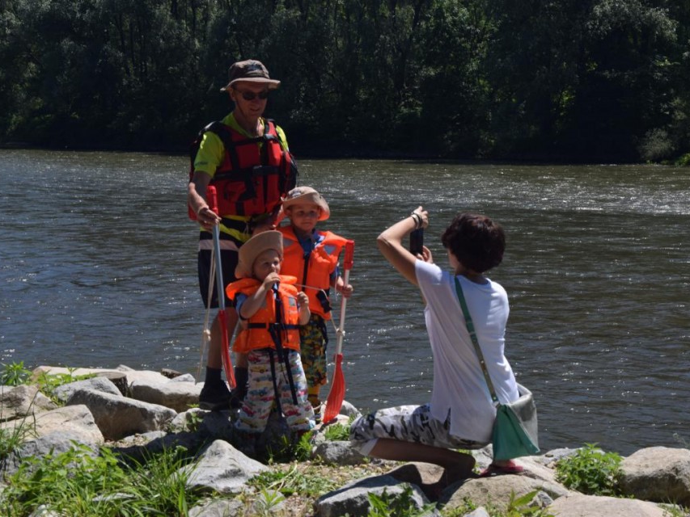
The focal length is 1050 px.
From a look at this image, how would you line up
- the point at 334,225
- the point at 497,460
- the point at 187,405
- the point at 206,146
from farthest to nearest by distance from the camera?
the point at 334,225 > the point at 187,405 > the point at 206,146 > the point at 497,460

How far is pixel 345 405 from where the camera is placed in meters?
6.73

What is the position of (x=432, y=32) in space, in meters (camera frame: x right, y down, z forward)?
(4.21, -10.89, 50.69)

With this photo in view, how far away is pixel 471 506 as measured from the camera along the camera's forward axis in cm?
432

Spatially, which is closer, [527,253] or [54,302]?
[54,302]

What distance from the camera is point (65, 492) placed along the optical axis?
4.46m

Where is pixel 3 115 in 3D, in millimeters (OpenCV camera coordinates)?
(-21863, -9145, 66992)

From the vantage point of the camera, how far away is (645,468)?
196 inches

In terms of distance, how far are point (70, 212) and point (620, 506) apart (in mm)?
19005

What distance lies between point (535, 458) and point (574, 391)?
2965 millimetres

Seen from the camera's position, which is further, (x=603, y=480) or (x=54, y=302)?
(x=54, y=302)

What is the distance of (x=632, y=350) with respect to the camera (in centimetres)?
1008

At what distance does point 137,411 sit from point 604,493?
102 inches

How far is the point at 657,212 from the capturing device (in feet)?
71.4

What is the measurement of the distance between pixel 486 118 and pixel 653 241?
31.1 meters

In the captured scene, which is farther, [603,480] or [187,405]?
[187,405]

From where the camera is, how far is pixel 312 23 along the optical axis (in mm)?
51638

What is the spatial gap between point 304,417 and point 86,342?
5285 mm

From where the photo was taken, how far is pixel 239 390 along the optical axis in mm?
5785

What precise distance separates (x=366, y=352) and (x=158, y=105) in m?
50.7

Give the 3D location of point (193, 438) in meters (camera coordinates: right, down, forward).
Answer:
(-0.80, 0.95, 5.54)

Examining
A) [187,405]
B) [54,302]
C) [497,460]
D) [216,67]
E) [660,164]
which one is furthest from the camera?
[216,67]

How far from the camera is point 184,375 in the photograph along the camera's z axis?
810cm
